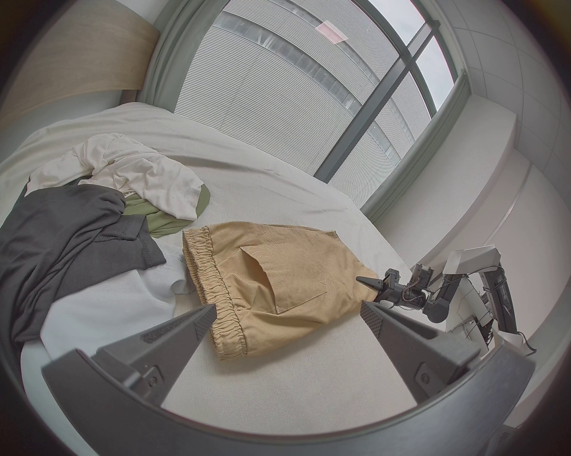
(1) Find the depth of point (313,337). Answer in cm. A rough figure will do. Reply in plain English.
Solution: I'd estimate 21 centimeters.
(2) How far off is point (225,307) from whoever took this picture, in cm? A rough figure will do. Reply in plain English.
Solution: The camera is 14 centimeters from point (225,307).
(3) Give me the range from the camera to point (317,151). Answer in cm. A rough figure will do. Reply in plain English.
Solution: Roughly 131 centimeters from the viewpoint.
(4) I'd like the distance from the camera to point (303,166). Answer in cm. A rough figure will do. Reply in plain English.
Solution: Somewhere near 136 centimeters.
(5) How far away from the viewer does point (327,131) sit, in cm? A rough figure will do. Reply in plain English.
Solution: I'd estimate 120 centimeters.
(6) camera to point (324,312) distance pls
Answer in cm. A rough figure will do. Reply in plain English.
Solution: I'd say 21 centimeters.
